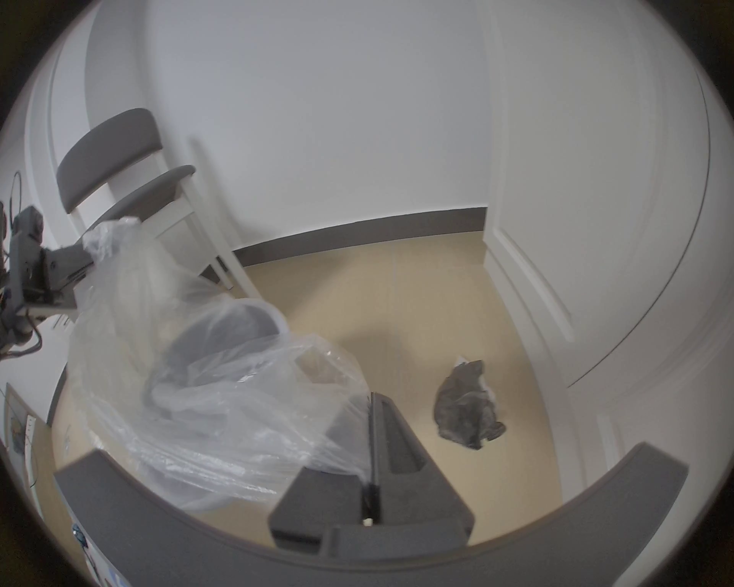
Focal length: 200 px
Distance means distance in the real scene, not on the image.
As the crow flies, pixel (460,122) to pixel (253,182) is 695 mm.
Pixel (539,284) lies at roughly 254 mm from the camera.
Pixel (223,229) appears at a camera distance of 708 mm.
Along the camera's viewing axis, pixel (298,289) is 623 mm out.
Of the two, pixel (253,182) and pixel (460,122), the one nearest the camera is pixel (460,122).
